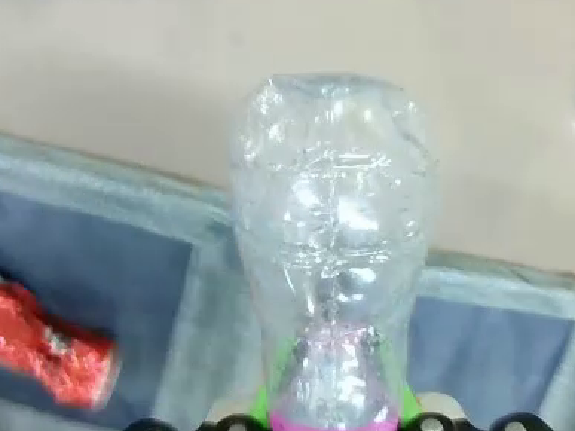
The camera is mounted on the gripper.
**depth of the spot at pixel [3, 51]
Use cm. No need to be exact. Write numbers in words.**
Thirty-three centimetres.

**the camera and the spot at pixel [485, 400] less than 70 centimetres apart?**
Yes.

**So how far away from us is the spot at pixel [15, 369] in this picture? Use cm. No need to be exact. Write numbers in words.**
Thirty-six centimetres.

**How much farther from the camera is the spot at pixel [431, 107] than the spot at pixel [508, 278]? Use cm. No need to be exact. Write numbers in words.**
Five centimetres.

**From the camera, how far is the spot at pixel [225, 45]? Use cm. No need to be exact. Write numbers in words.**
Thirty-seven centimetres.

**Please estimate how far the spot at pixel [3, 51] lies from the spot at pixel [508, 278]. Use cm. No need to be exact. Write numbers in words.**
Thirty-nine centimetres.

